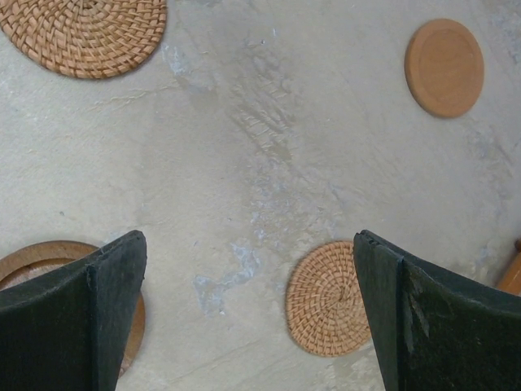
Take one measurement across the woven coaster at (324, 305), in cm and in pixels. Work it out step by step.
Physical size: about 9.4 cm
Opposite edges: (313, 251), (334, 356)
Size in the image = sqrt((334 - 313)^2 + (356 - 251)^2) = 107 px
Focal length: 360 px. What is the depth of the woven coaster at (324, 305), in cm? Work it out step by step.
Depth = focal length * physical size / size in the image = 360 * 9.4 / 107 = 31.6 cm
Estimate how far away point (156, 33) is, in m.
0.245
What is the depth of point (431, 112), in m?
0.325
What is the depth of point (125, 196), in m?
0.248
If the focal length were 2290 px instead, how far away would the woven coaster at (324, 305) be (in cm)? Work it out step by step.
Depth = focal length * physical size / size in the image = 2290 * 9.4 / 107 = 201.2 cm
